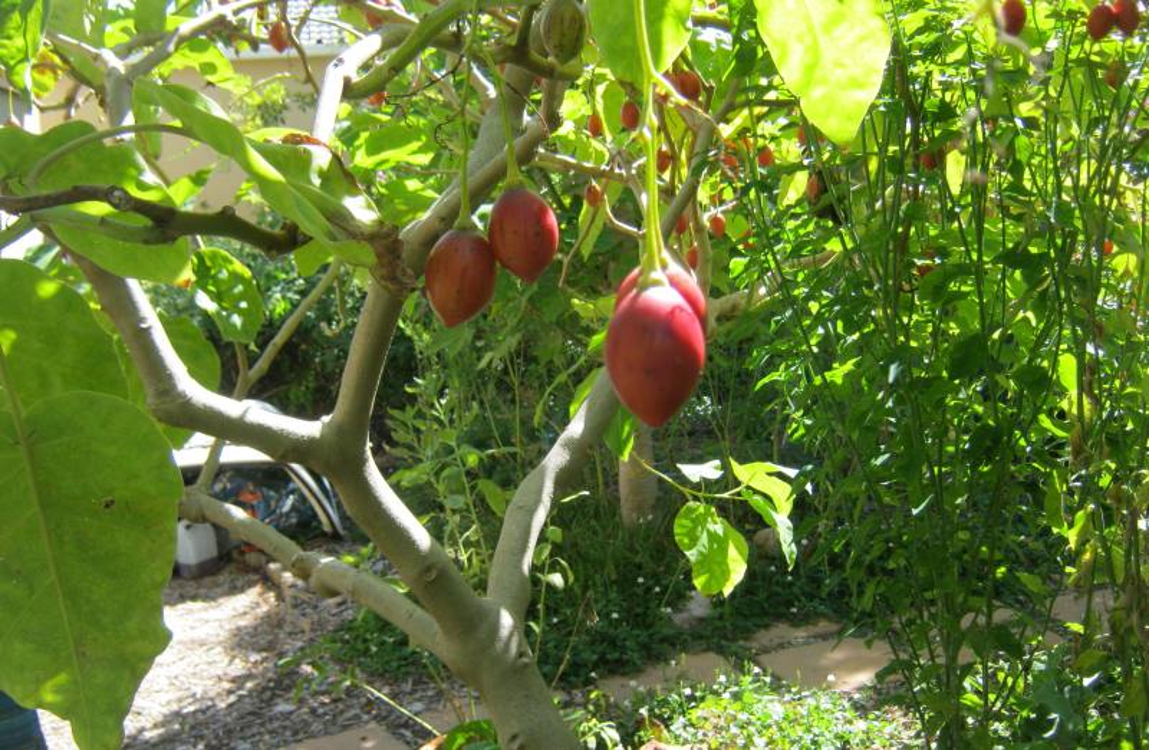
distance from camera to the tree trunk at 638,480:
360.4 cm
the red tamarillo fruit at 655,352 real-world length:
6.6 cm
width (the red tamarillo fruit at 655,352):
4.7 cm
